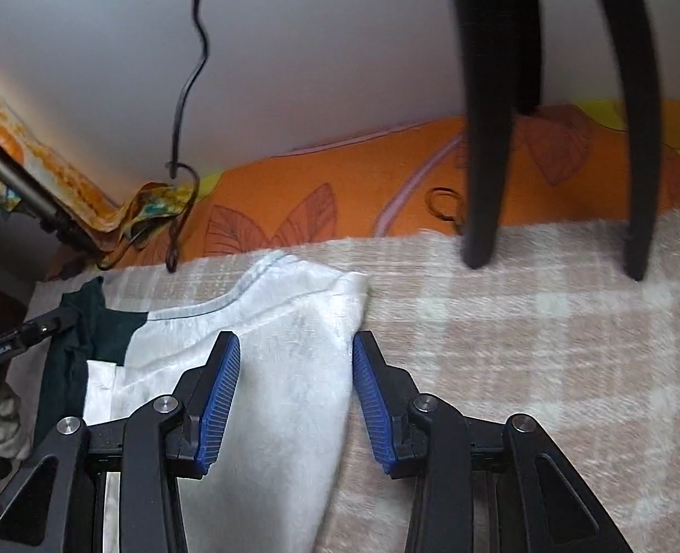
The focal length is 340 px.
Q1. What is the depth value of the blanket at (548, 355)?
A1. around 9.5 cm

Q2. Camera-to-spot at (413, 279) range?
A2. around 13.0 cm

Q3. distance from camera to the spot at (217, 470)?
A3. around 12.5 cm

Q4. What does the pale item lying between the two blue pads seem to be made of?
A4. It seems to be made of soft fabric.

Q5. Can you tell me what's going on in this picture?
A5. A black gripper with blue pads reaches over a folded white and dark green cloth on a checked beige blanket, with an orange leaf-patterned fabric, a dangling dark cable and dark legs of some object behind it.

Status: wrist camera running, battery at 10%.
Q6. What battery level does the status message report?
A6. The battery is at 10%.

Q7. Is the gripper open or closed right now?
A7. The gripper is open, with a clear gap between its two fingers.

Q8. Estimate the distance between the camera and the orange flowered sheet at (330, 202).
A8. around 18.1 cm

